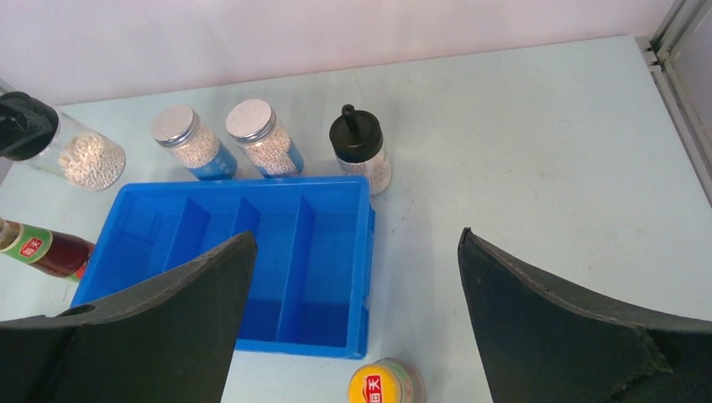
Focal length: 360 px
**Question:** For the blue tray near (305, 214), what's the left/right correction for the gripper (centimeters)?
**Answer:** 6.7 cm left, more or less.

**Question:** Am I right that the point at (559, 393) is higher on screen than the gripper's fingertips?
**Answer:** No.

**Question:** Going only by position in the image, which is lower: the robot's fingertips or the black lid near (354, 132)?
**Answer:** The robot's fingertips are lower in the image.

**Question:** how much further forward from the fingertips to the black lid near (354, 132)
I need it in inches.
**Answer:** It's 9.6 in.

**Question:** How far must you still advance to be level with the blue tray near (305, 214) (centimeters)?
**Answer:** About 19.9 cm, forward only.

